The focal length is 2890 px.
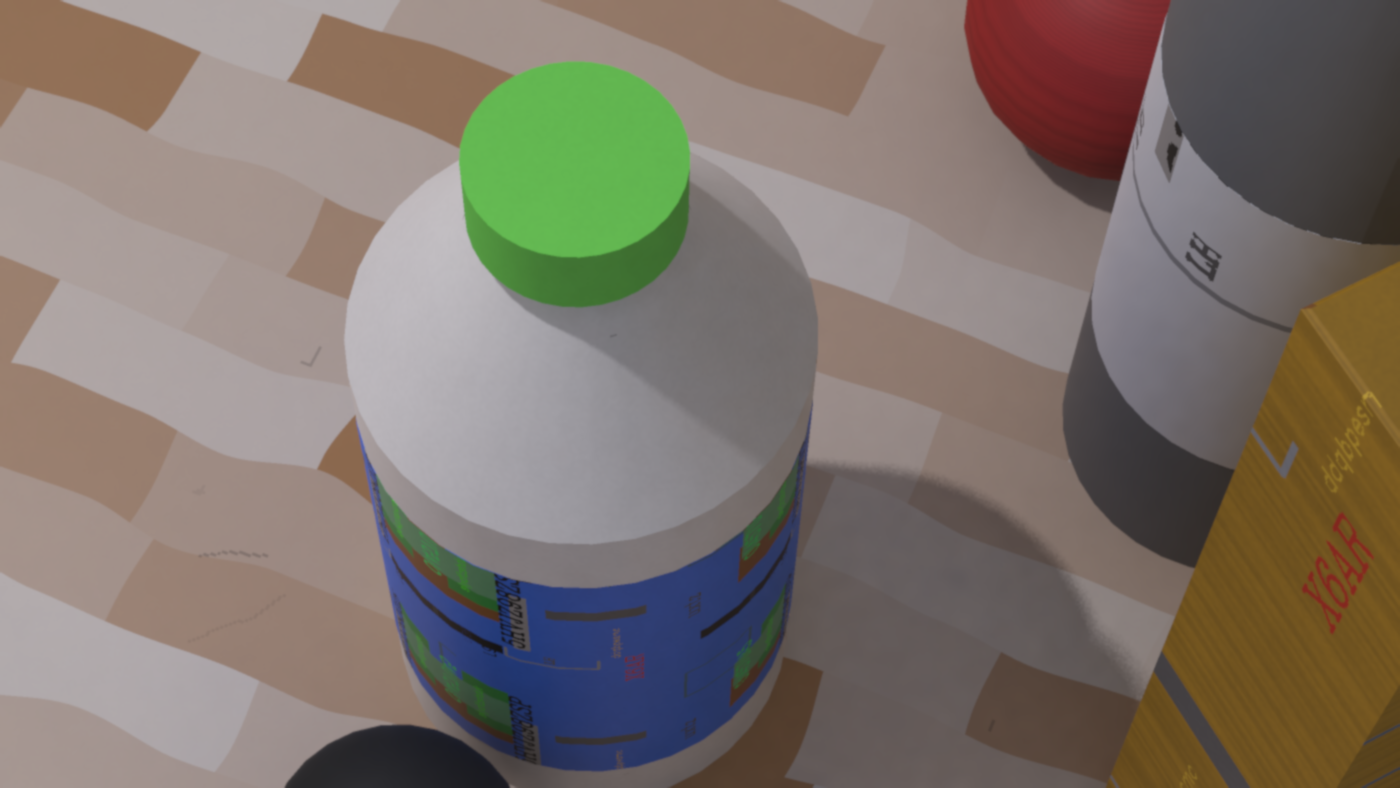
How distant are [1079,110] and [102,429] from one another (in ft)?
0.607

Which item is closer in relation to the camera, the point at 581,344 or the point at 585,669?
the point at 581,344

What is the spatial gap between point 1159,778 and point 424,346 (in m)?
0.141

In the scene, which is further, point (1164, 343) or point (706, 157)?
point (706, 157)

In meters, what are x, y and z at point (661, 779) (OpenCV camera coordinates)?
(-0.007, 0.065, 0.490)

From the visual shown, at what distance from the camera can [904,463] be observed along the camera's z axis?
524mm

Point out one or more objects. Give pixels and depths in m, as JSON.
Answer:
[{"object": "bottle", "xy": [586, 435], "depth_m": 0.392}]

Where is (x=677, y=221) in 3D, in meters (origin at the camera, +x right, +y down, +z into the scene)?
(-0.003, -0.022, 0.376)

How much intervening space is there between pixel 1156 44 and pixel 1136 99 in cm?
1.1

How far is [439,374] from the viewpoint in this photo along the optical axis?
1.300 feet

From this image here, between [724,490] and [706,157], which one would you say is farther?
[706,157]

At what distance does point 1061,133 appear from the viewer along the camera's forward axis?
52.2 centimetres

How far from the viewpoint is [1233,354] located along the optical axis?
17.69 inches

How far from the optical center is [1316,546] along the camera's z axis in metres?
0.363

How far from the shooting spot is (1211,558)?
0.396m

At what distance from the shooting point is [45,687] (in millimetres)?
501

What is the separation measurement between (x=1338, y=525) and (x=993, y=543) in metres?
0.165

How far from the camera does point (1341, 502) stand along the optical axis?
13.79 inches
